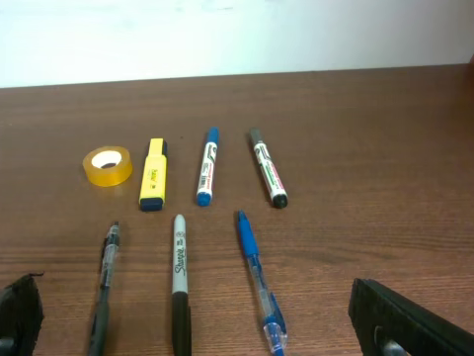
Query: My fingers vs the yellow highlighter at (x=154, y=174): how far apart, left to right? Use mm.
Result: left 51 mm
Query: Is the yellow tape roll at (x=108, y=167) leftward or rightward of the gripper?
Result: left
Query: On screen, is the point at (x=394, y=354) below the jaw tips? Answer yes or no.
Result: yes
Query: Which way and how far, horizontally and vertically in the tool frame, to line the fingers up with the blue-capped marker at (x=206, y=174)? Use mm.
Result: right 7 mm; down 73 mm
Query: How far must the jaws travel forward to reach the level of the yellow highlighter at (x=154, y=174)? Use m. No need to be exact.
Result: 0.25 m
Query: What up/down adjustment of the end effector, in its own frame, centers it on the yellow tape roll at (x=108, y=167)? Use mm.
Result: down 77 mm
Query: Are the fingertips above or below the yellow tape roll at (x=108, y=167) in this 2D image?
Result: below
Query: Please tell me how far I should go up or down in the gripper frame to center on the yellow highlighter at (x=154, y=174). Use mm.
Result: down 75 mm
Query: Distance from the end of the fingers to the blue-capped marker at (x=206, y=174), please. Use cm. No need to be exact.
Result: 26 cm
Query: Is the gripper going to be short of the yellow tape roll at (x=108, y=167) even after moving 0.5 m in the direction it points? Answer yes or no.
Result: no
